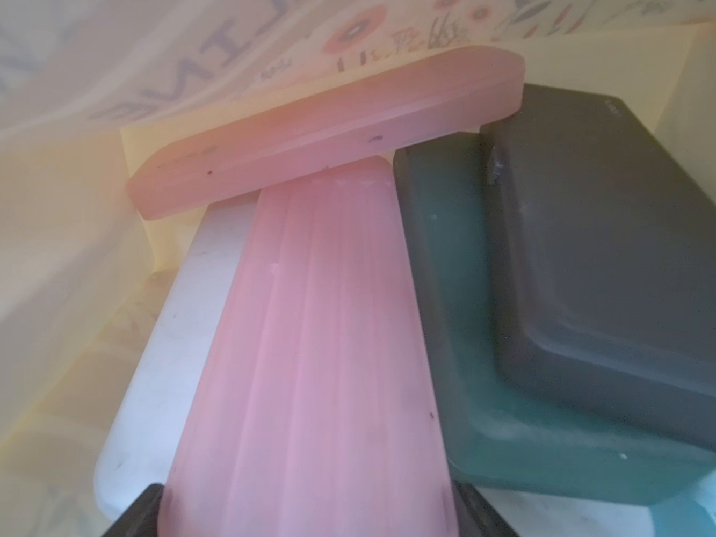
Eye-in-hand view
(1) When you look at this photo, can you tell me which of the two, the surface at column 277, row 355 or the surface at column 438, row 499, is positioned farther away from the camera that took it? Answer in JSON.
Solution: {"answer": "surface at column 277, row 355"}
(2) What's the distance to the surface at column 477, row 246 from the camera position, in cm? Round it. Answer in JSON.
Solution: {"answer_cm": 14}
(3) Tell me the depth offset from the surface at column 523, row 273 to the surface at column 253, row 246. In cm, please. Round it. Answer in JSON.
Solution: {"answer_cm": 3}
(4) which is nearer, the surface at column 657, row 429 or the surface at column 599, row 234
Answer in JSON.
Solution: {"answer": "surface at column 657, row 429"}
(5) Give me the direct distance from the surface at column 477, row 246 to the surface at column 599, row 234. In cm, please. Round it. Answer in JSON.
Solution: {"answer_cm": 3}
